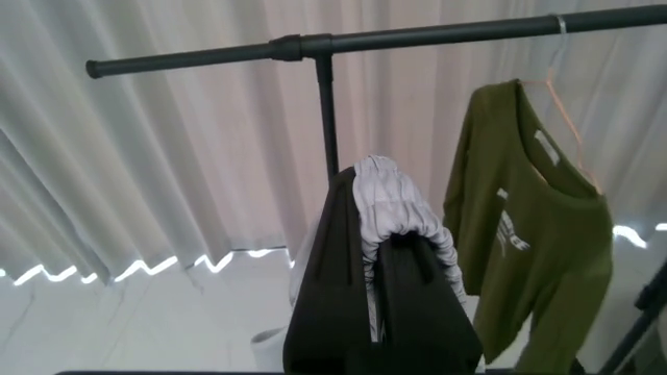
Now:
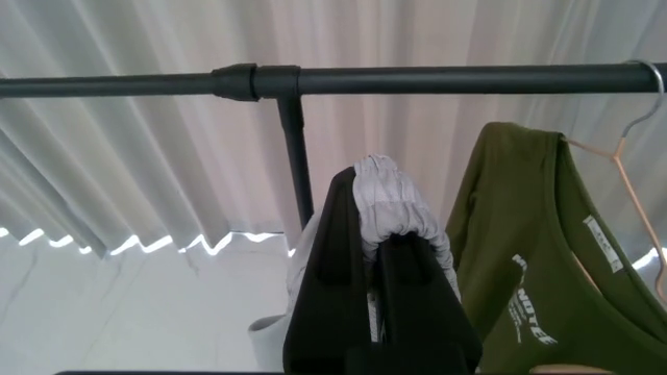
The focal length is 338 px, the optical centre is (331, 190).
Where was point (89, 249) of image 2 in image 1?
[93, 276]
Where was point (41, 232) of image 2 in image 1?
[40, 268]
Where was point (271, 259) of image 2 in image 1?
[273, 273]
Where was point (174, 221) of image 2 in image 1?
[179, 239]
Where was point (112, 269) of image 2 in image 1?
[116, 296]
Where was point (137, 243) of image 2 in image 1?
[140, 267]
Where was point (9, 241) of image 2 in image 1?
[6, 282]
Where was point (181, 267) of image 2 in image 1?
[186, 288]
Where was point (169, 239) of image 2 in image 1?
[174, 258]
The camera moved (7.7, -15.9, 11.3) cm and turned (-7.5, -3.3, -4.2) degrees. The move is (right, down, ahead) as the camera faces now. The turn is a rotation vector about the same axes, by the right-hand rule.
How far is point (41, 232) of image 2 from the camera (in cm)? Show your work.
In image 1: (40, 268)
Lens distortion: too large to triangulate
Depth by eye ~ 171.4 cm
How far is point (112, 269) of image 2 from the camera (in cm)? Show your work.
In image 1: (116, 296)
Lens distortion: small
Corrected for the turn = (116, 296) rotated by (7.5, 3.3, 4.2) degrees = (143, 232)
Disparity in y = 232 - 269 = -37 px
Pixels from centre = 232 - 190 = 42 px
Depth = (focal length * move down - pixels from centre * move ahead) / disparity = (338 * (-15.9) - 42 * 11.3) / (-37) = (-5374.2 - 474.6) / (-37) = -5848.8 / (-37) = 158.1 cm
